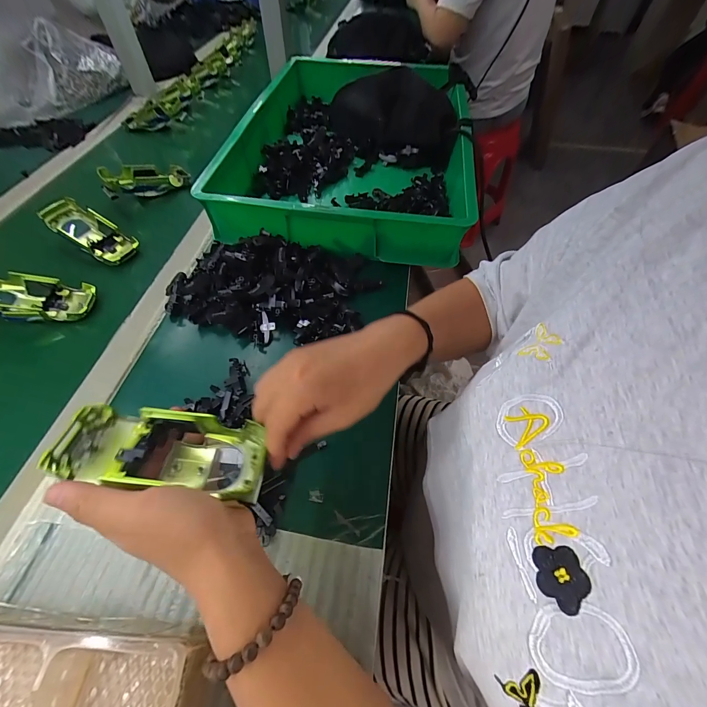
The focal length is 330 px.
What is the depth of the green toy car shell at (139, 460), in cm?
23.5
